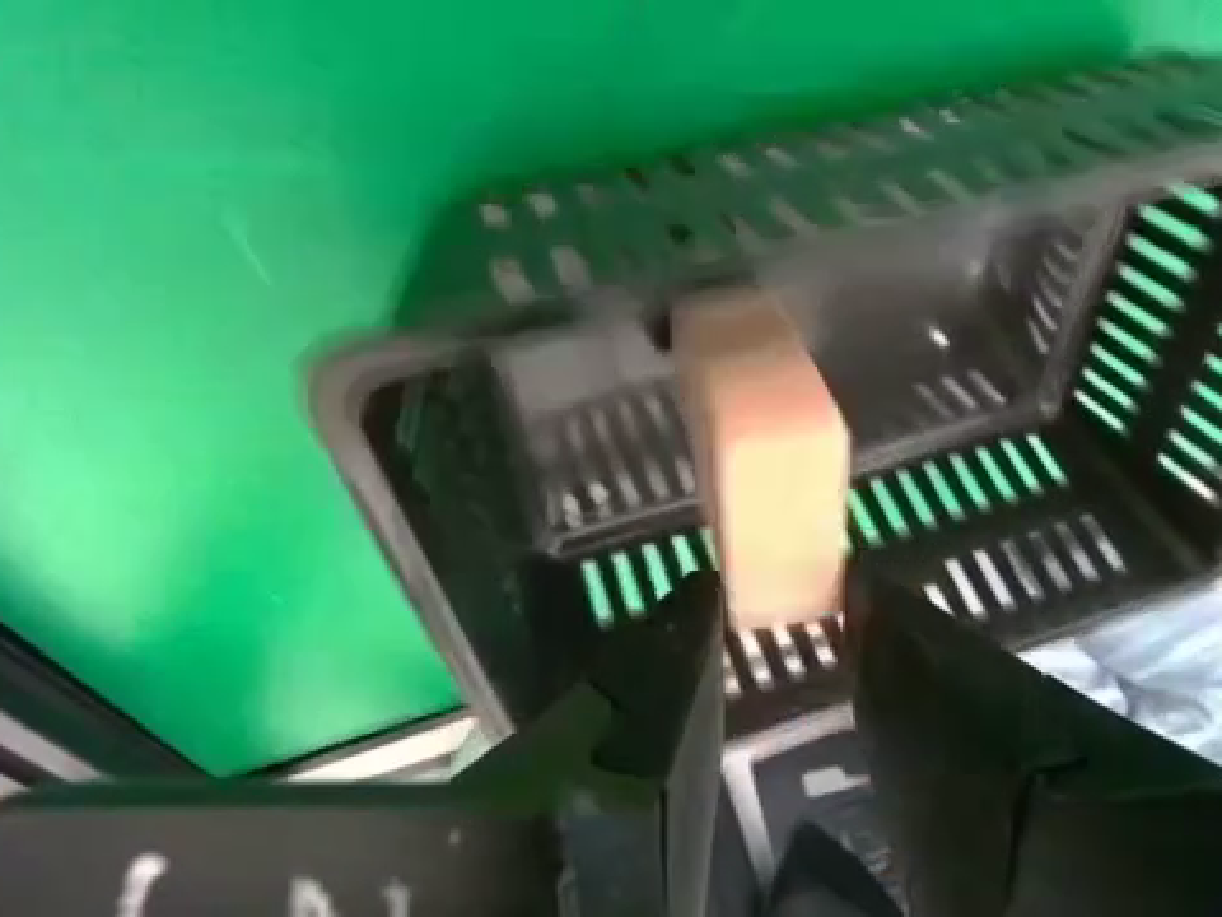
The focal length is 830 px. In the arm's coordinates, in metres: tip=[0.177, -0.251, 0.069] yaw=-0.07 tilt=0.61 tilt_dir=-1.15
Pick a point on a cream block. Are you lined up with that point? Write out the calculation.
Cream block: pixel (757, 459)
Where the gripper would land if lowered vertically: (778, 610)
Gap right in the picture ≈ -0.003 m
Gap up in the picture ≈ 0.026 m
Picture right, in the arm's axes = (cos(yaw), sin(yaw)) = (cos(-0.07), sin(-0.07)) = (0.998, -0.070)
Picture up, in the arm's axes = (-sin(yaw), cos(yaw)) = (0.070, 0.998)
Move = gap right × picture right + gap up × picture up = -0.003 × (0.998, -0.070) + 0.026 × (0.070, 0.998) = (-0.001, 0.026) m
Target = tip + move = (0.177, -0.251) + (-0.001, 0.026) = (0.176, -0.225) m
Length of the move = √((-0.001)² + 0.026²) = 0.026 m
Lined up (within 0.02 m)? 0.026 ≥ 0.02, so no
